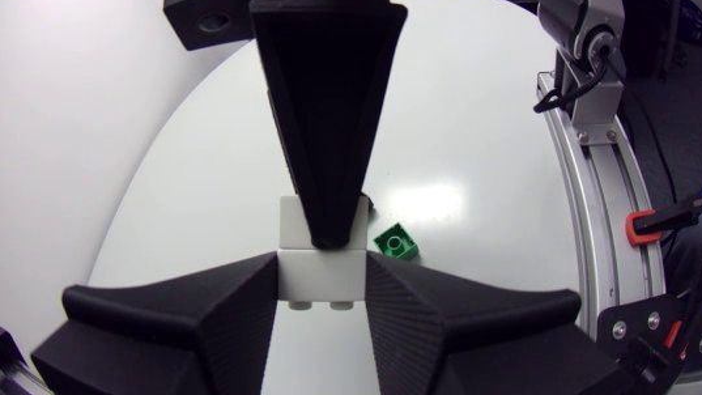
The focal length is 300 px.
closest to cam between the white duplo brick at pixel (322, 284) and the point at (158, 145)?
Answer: The white duplo brick at pixel (322, 284)
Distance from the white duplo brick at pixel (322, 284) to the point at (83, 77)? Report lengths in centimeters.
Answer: 80.5 centimeters
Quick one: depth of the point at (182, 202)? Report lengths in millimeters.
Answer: 469 millimeters
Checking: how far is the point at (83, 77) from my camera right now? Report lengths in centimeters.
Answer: 46.2 centimeters
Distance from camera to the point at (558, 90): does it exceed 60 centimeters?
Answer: No
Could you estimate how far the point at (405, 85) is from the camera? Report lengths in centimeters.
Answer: 40.9 centimeters
